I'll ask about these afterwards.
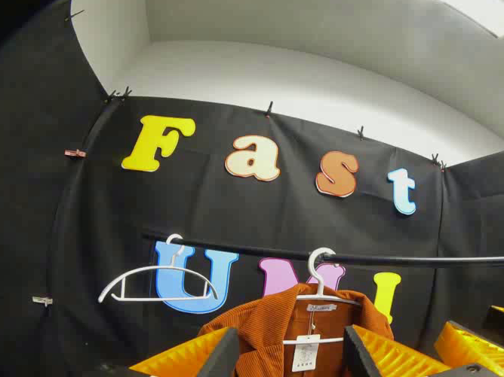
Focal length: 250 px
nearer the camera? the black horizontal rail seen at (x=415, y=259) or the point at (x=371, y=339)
point at (x=371, y=339)
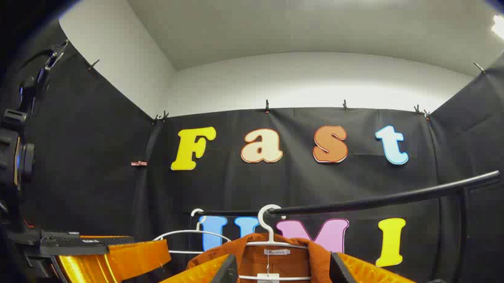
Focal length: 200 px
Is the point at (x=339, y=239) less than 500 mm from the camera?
nope
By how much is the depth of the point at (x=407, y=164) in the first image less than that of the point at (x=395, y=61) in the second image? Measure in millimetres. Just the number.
875
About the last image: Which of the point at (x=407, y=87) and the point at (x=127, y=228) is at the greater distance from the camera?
point at (x=407, y=87)
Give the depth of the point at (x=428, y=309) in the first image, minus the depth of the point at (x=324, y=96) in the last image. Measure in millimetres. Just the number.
-922
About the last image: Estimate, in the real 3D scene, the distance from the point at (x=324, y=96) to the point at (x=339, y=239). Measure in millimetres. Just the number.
1429
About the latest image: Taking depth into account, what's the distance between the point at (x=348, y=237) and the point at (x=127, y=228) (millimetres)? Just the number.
1208
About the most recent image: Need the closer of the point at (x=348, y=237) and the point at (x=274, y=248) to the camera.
point at (x=274, y=248)
